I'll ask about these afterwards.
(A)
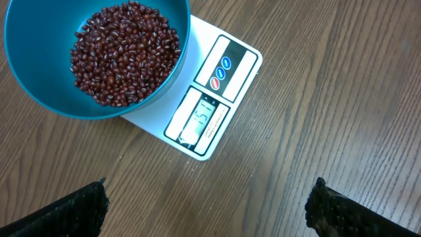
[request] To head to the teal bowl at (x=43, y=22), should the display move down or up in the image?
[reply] up
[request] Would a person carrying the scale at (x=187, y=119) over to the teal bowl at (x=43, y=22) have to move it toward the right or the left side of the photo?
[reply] left
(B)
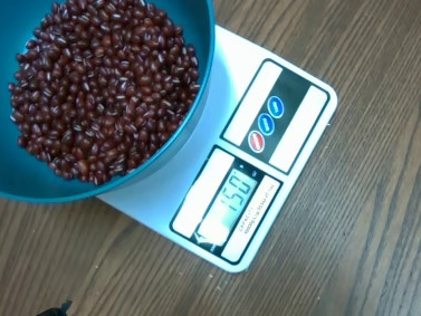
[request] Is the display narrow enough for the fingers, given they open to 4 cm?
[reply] yes
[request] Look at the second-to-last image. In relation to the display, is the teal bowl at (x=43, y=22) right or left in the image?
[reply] left
